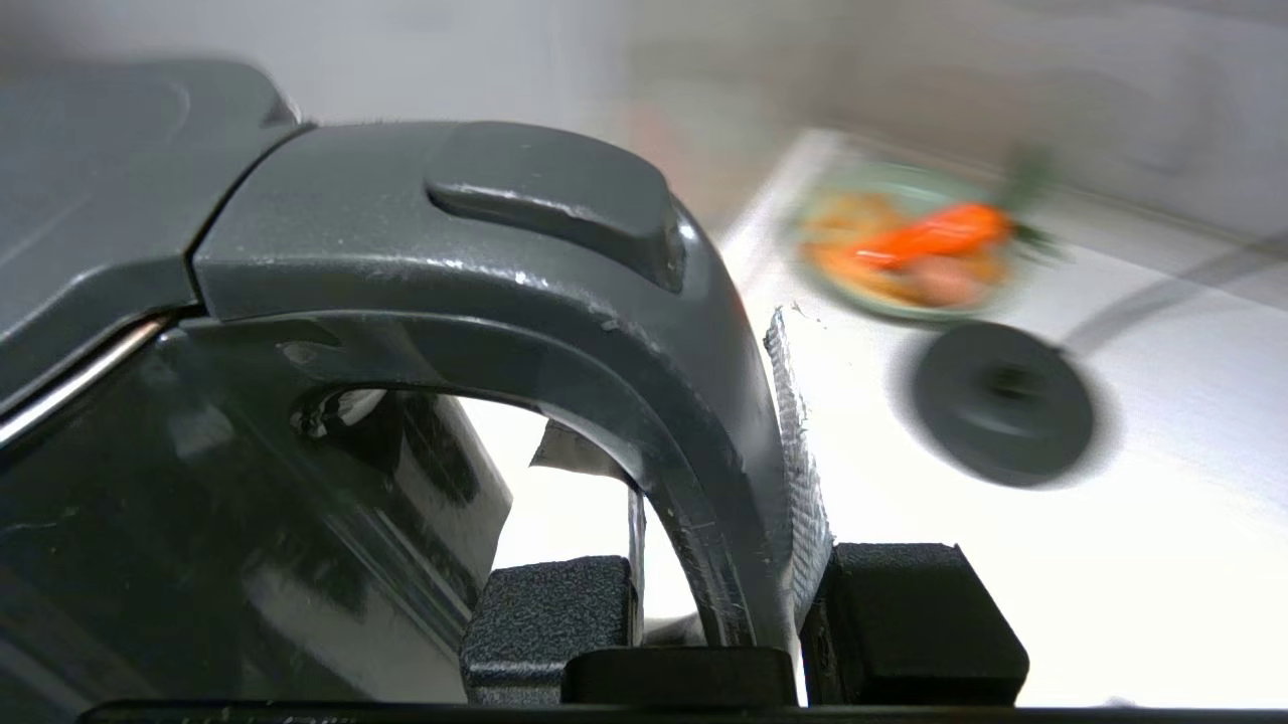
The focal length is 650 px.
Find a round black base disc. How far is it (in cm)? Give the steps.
Pixel: (999, 390)
Endpoints: (931, 345), (1075, 460)
Size in pixels = sqrt((1075 - 931)^2 + (460 - 345)^2) = 184 px
Actual size ≈ 13.2 cm
Distance from the camera = focal length * actual size / size in pixels = 650 * 13.2 / 184 = 46.6 cm
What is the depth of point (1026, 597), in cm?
40.5
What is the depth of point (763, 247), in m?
0.622
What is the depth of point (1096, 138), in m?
0.538
